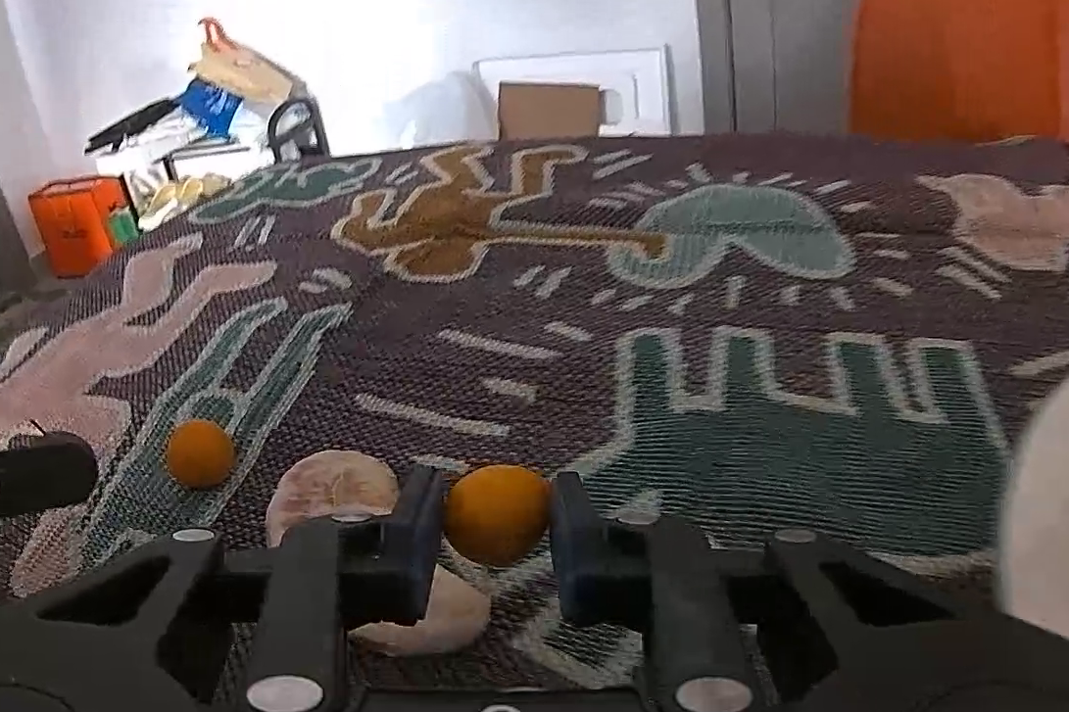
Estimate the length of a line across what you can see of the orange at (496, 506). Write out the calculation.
True span ≈ 1.7 cm
Opposite edges: (492, 566), (500, 465)
Apparent span = √((500 - 492)² + (566 - 465)²) = 101 px
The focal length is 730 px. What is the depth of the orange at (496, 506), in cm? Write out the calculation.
Depth = focal length × true span / apparent span = 730 × 1.7 / 101 = 12.3 cm
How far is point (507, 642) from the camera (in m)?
0.178
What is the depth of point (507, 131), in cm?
169.8
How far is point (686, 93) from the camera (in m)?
1.593
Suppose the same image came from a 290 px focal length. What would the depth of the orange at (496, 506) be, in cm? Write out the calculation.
Depth = focal length × true span / apparent span = 290 × 1.7 / 101 = 4.9 cm
